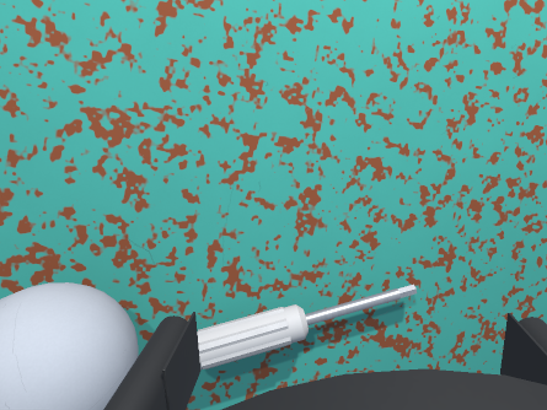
Is the screwdriver or the point at 432,88 nearer my end effector? -> The screwdriver
How far does the arm still need to advance before the fingertips are even with the ball? -> 0.018m
In a straight line, how far is the point at 477,194 from the fingertips? -> 0.149m
